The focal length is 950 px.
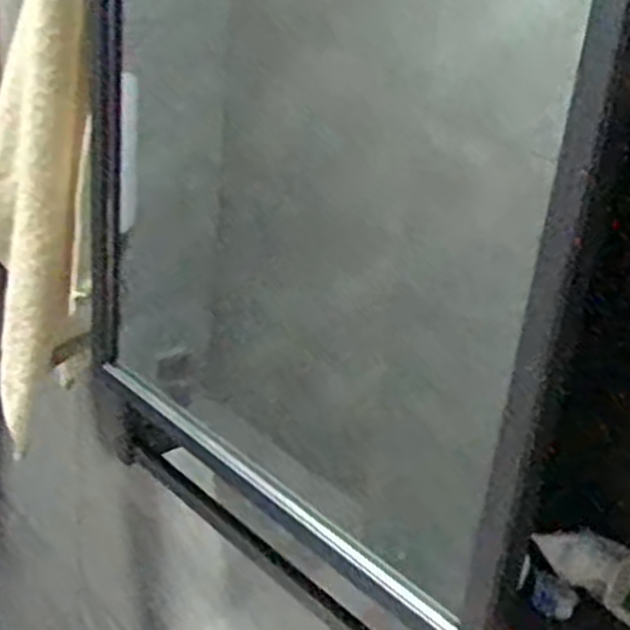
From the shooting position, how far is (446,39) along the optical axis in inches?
69.26

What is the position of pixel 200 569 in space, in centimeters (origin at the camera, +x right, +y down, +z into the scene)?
(-18.1, 40.1, 149.9)

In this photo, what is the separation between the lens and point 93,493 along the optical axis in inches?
56.30

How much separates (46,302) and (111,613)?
34.21 inches

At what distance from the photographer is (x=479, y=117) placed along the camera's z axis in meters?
1.820

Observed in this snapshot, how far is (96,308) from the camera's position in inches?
31.44

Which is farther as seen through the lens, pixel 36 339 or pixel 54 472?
pixel 54 472

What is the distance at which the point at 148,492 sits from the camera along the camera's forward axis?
1444 mm

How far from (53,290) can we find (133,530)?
2.573 feet

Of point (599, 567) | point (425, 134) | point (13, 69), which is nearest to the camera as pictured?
point (599, 567)

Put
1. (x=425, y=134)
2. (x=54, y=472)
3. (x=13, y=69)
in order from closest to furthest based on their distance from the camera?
(x=13, y=69) < (x=54, y=472) < (x=425, y=134)

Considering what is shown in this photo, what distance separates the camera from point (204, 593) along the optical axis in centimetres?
152.0

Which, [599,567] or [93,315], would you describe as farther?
[93,315]

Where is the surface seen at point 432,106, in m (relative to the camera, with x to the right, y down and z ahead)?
(0.223, -0.395, 1.797)

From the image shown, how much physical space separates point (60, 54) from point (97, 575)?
0.990 m

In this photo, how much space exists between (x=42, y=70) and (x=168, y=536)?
904mm

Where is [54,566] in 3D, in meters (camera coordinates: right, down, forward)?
(-0.397, 0.384, 1.456)

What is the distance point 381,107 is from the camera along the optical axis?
1.896 metres

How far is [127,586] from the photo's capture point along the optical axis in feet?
4.863

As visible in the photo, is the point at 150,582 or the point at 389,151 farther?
the point at 389,151

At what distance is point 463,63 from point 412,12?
13.3 centimetres

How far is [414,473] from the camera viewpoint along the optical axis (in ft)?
7.612

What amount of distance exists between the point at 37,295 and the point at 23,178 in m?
0.099
